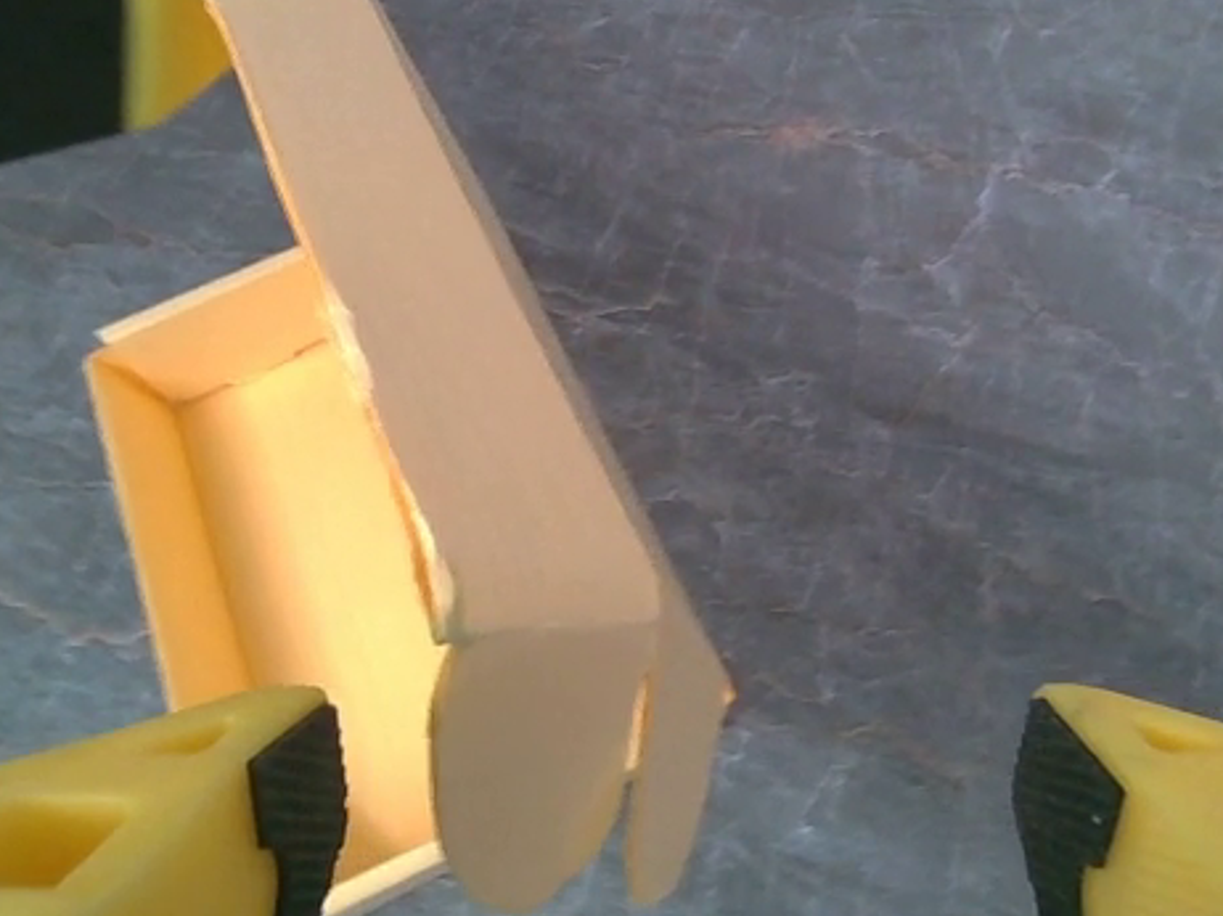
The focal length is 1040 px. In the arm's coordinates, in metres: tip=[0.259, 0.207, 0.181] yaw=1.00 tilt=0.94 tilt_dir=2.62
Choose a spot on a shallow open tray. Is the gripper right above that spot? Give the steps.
Shallow open tray: at (255, 512)
Where the gripper would land: (724, 830)
Error right in the picture ≈ -0.125 m
Error up in the picture ≈ 0.078 m
Picture right, in the arm's axes = (cos(yaw), sin(yaw)) = (cos(1.00), sin(1.00)) = (0.540, 0.841)
Picture up, in the arm's axes = (-sin(yaw), cos(yaw)) = (-0.841, 0.540)
Move = error right * picture right + error up * picture up = -0.125 * (0.540, 0.841) + 0.078 * (-0.841, 0.540) = (-0.133, -0.063) m
Target = tip + move = (0.259, 0.207) + (-0.133, -0.063) = (0.126, 0.144) m
Distance to move = sqrt((-0.133)^2 + (-0.063)^2) = 0.147 m
Lined up (within 0.02 m)? 0.147 >= 0.02, so no
